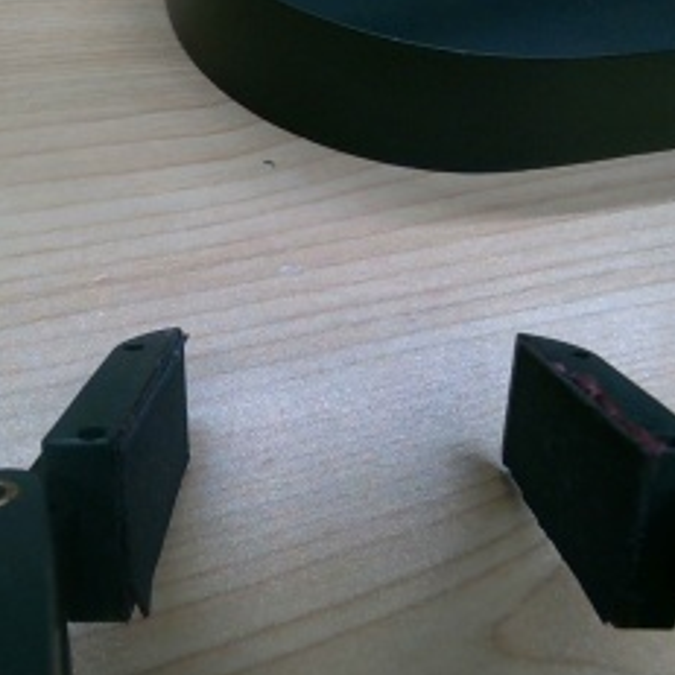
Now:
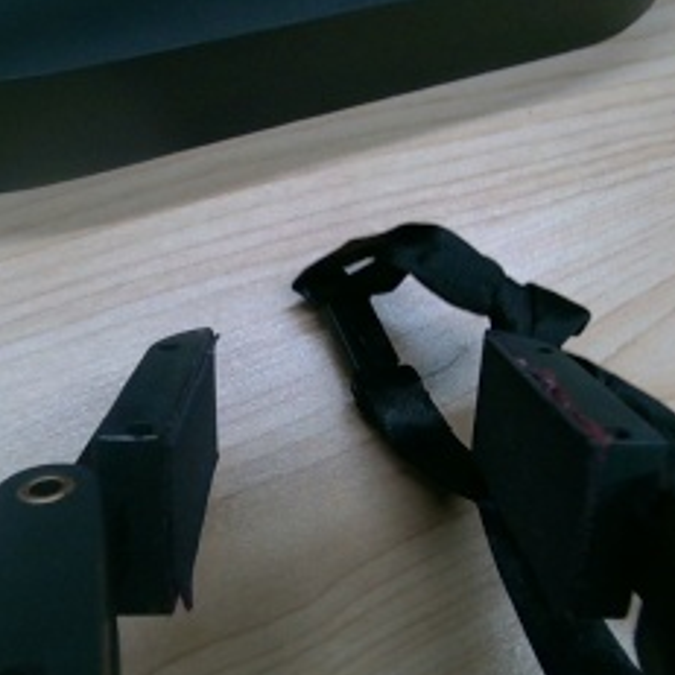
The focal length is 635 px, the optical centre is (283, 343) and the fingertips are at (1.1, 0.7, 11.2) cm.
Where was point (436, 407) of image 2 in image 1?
out of view
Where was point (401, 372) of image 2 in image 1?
out of view
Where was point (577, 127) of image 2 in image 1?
out of view
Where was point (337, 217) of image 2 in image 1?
out of view
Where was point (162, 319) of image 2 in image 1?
[658, 310]
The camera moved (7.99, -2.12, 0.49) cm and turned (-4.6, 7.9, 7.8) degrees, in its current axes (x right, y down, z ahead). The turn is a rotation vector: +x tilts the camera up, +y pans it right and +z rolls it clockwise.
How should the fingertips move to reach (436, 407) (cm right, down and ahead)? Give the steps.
Match in image 1: out of view, so can't triangulate
Estimated depth ≈ 11.7 cm
Right of the camera = (x - centre x) * depth / focal length = (436 - 283) * 11.7 / 635 = 2.8 cm
Down from the camera = (y - centre y) * depth / focal length = (407 - 343) * 11.7 / 635 = 1.2 cm
From the fingertips = (right, down, depth) - fingertips = (2.8, 1.2, 11.7) - (1.1, 0.7, 11.2) = (1.7, 0.5, 0.5) cm
Would the fingertips close on that exact spot? yes
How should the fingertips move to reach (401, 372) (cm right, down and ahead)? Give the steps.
Match in image 1: out of view, so can't triangulate
Estimated depth ≈ 12.2 cm
Right of the camera = (x - centre x) * depth / focal length = (401 - 283) * 12.2 / 635 = 2.3 cm
Down from the camera = (y - centre y) * depth / focal length = (372 - 343) * 12.2 / 635 = 0.6 cm
From the fingertips = (right, down, depth) - fingertips = (2.3, 0.6, 12.2) - (1.1, 0.7, 11.2) = (1.2, -0.1, 1.0) cm
Would the fingertips close on that exact spot? maybe
